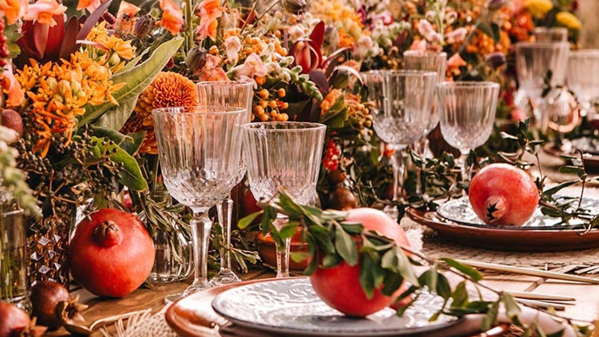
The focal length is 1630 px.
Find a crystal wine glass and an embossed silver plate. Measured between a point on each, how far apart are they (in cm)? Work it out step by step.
Crystal wine glass: at (224, 207), depth ≈ 163.8 cm
Embossed silver plate: at (318, 317), depth ≈ 132.9 cm
Difference across the image ≈ 10.1 cm
Depth difference = 163.8 − 132.9 = 30.9 cm
Total distance = √(difference across the image² + depth difference²) = √(10.1² + 30.9²) = 32.5 cm
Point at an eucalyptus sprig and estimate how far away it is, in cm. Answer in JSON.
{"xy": [409, 273], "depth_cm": 126.4}
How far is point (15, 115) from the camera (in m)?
1.450
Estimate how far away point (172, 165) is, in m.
1.495
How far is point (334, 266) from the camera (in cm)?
129.5
